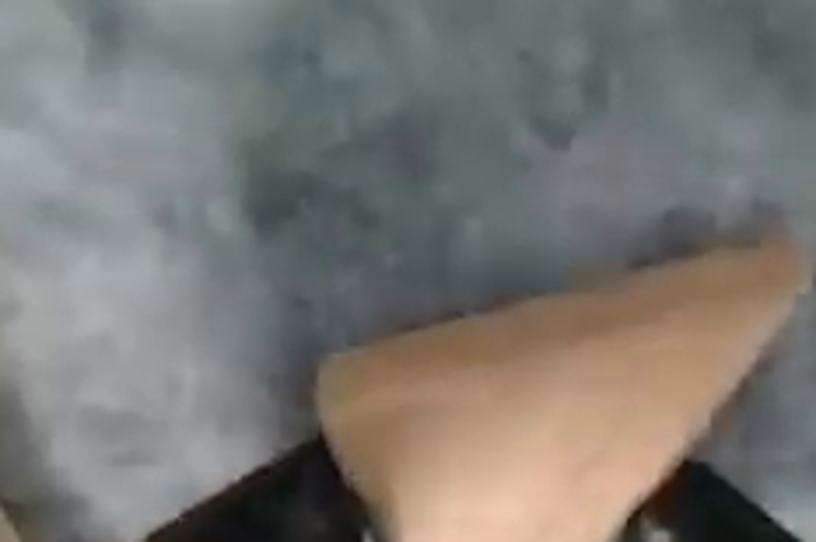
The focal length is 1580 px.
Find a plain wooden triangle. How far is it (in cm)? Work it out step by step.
Position in the image: (548, 400)
Endpoints: (420, 329), (641, 502)
Size in the image = sqrt((641 - 420)**2 + (502 - 329)**2) = 281 px
Real size ~ 2.1 cm
Depth = focal length * real size / size in the image = 1580 * 2.1 / 281 = 11.8 cm
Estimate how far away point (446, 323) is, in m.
0.120
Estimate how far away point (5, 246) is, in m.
0.120
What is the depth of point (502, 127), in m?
0.112
